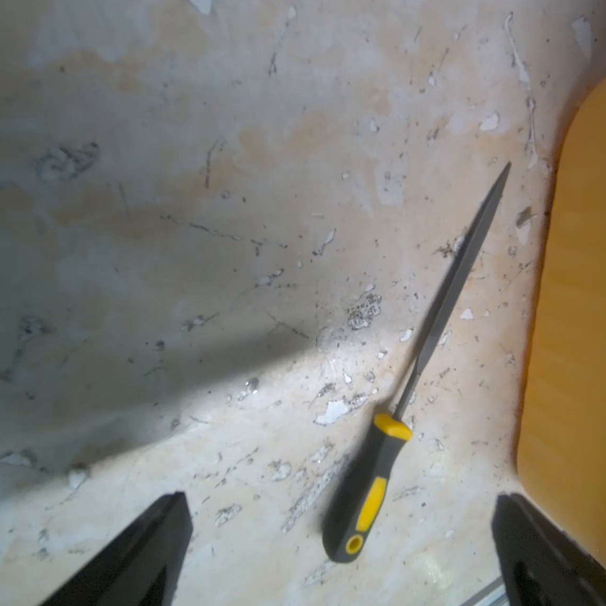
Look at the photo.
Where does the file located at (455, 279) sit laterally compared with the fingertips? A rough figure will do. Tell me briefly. The off-center distance of the file located at (455, 279) from the gripper centerline is 5cm right.
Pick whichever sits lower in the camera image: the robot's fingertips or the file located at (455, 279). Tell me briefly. The robot's fingertips are lower in the camera image.
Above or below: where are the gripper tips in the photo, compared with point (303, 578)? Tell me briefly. The gripper tips appear above point (303, 578) in the photo.
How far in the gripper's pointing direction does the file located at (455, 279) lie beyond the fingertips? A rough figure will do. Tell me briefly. The approach depth from the fingertips to the file located at (455, 279) is about 8cm.
